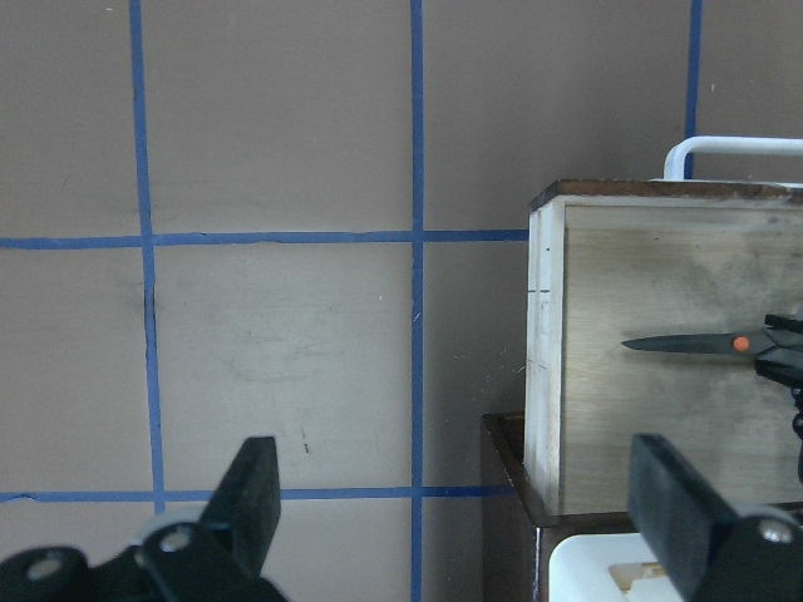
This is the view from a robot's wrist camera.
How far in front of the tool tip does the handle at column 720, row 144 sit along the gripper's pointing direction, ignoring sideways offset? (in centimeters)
24.5 centimeters.
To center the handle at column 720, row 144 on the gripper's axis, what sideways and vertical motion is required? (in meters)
Move 0.182 meters to the right and 0.091 meters up.
